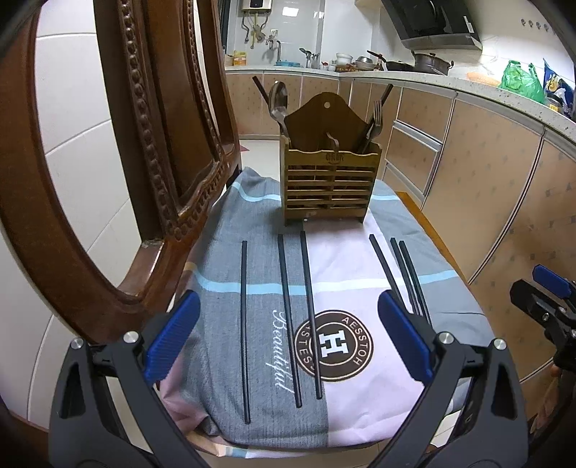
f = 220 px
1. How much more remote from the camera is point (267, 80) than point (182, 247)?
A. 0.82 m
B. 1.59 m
B.
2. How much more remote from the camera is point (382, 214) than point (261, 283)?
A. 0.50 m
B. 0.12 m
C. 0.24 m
B.
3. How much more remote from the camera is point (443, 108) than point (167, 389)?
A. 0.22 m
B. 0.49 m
B.
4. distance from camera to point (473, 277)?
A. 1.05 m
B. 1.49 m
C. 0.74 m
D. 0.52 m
D.
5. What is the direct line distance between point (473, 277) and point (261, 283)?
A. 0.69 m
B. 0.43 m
A.
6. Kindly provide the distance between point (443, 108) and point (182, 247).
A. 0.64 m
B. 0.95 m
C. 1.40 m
B.
